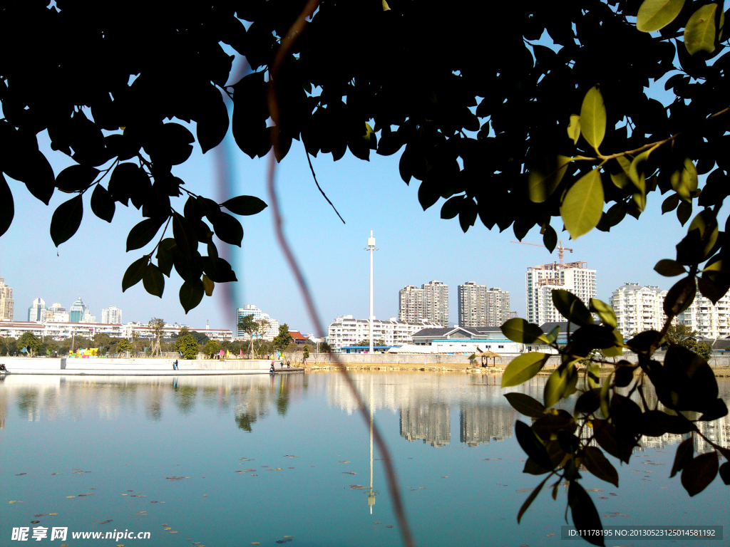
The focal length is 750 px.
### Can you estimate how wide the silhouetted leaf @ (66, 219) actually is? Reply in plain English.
To grasp the silhouetted leaf @ (66, 219), the gripper must open about 3.5 cm.

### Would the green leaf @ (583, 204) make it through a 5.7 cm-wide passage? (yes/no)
Yes.

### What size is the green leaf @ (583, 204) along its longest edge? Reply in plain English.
The maximum extent of the green leaf @ (583, 204) is roughly 7.5 cm.

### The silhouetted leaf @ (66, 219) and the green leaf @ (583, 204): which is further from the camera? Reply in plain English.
Ranking the silhouetted leaf @ (66, 219) and the green leaf @ (583, 204) by depth, the farther comes out as the silhouetted leaf.

